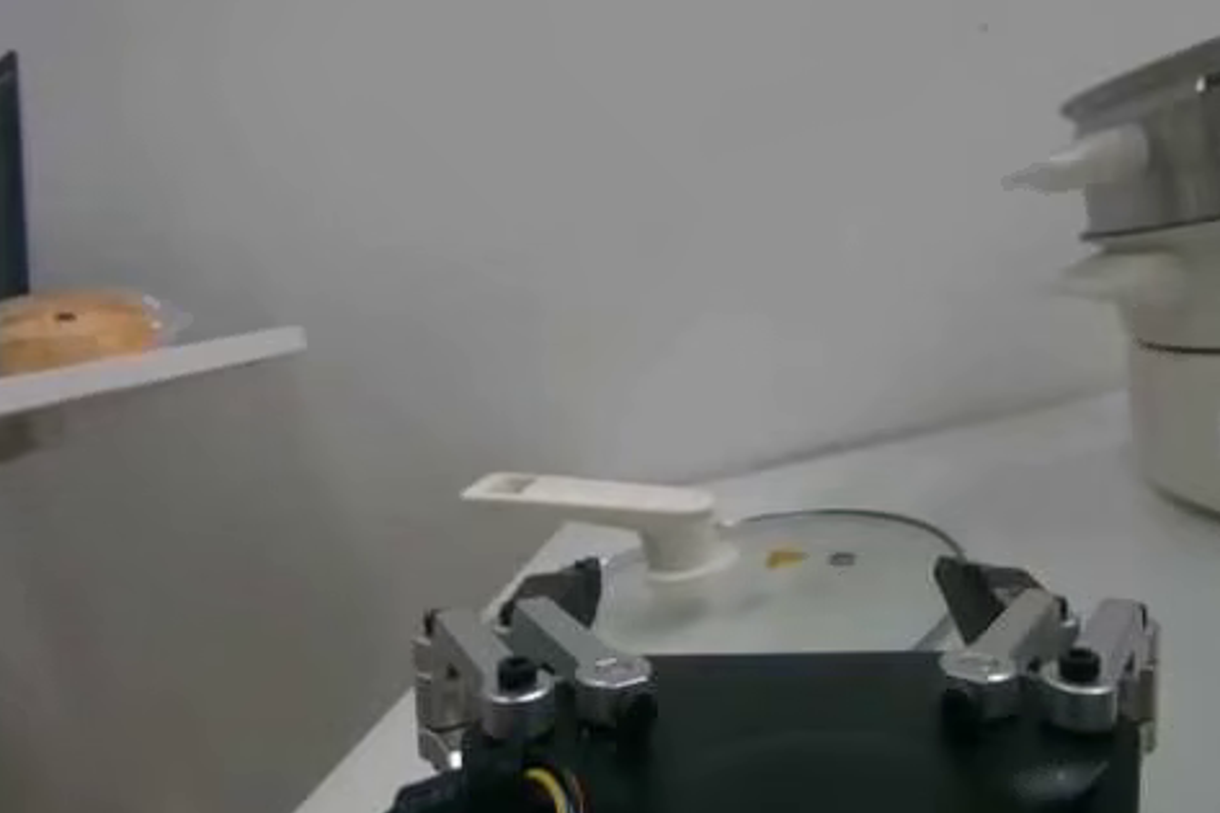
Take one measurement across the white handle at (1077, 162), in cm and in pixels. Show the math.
Physical size ≈ 7.1 cm
Opposite edges: (1007, 177), (1149, 147)
Apparent size = √((1149 - 1007)² + (177 - 147)²) = 145 px
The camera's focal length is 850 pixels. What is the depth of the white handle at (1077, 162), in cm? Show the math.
Depth = focal length · physical size / apparent size = 850 · 7.1 / 145 = 41.6 cm
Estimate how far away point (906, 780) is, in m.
0.140
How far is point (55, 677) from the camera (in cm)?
94.9
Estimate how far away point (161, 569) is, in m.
0.906
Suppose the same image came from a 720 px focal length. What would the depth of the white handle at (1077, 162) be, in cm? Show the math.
Depth = focal length · physical size / apparent size = 720 · 7.1 / 145 = 35.3 cm
